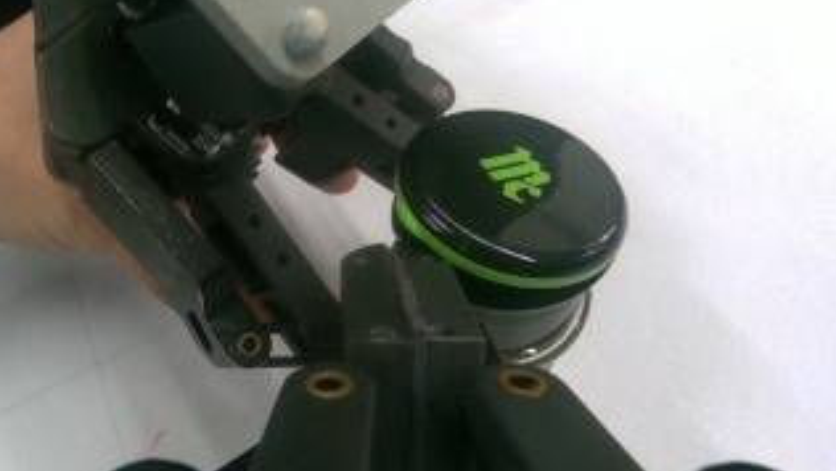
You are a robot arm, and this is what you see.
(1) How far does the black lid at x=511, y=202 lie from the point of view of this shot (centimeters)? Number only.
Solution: 9
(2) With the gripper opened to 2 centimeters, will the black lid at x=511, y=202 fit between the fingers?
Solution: no
